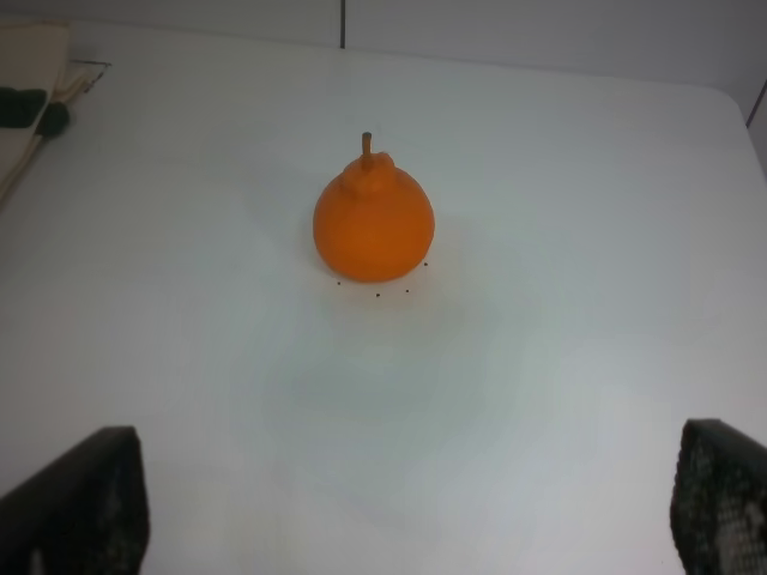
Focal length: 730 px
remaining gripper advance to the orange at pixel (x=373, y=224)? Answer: 308 mm
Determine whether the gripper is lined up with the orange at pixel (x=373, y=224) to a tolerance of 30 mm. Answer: no
